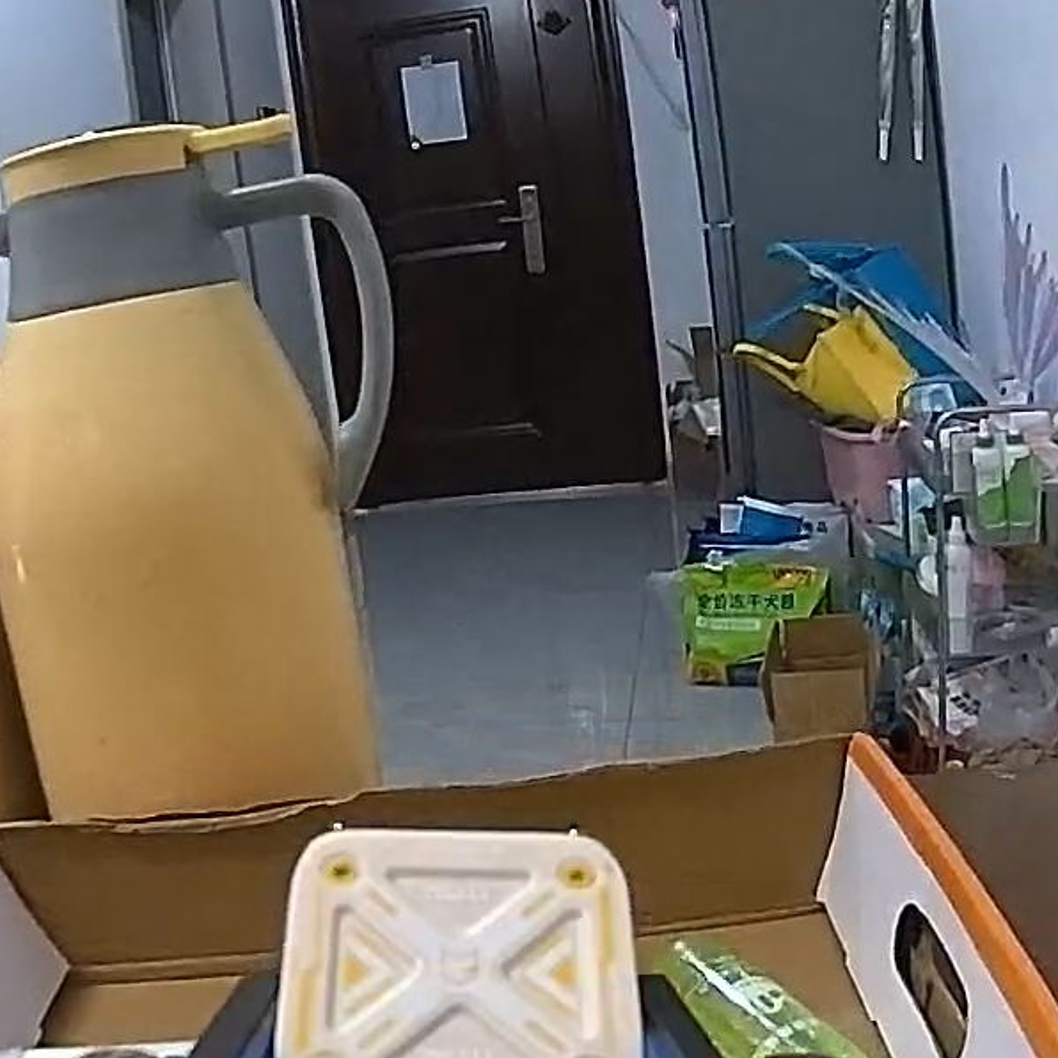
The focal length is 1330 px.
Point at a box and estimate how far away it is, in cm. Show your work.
Pixel: (822, 666)
Endpoints: (762, 678), (874, 678)
Span in pixels = 874 - 762 = 112 px
Actual span ≈ 19.0 cm
Distance from the camera = focal length * actual span / span in pixels = 1330 * 19.0 / 112 = 225.6 cm
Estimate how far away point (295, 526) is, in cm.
49.0
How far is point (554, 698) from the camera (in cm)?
301.1
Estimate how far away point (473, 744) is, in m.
2.84
